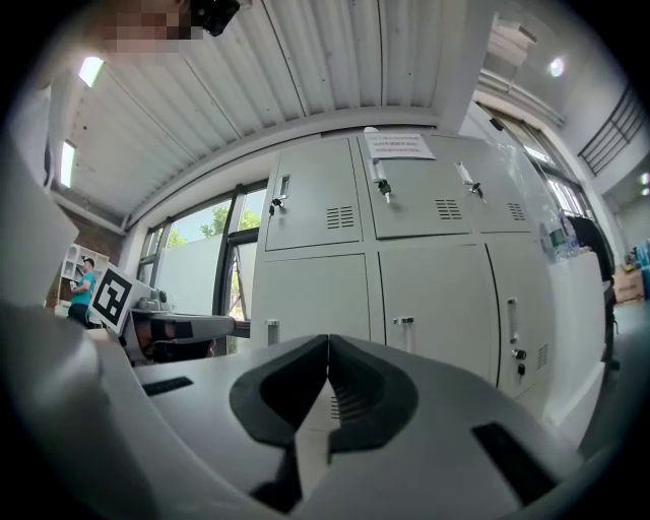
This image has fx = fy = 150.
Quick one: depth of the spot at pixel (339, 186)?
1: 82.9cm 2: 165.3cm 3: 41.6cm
3: 41.6cm
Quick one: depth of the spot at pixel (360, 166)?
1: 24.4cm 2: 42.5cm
2: 42.5cm
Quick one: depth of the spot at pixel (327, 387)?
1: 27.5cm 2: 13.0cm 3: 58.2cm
1: 27.5cm
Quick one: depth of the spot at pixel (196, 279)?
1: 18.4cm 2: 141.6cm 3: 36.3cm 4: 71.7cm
2: 141.6cm
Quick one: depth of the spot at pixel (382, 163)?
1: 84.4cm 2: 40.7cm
2: 40.7cm
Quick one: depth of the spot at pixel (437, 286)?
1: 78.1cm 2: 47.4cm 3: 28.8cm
3: 28.8cm
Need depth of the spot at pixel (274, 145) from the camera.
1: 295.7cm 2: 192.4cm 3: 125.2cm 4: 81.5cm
3: 125.2cm
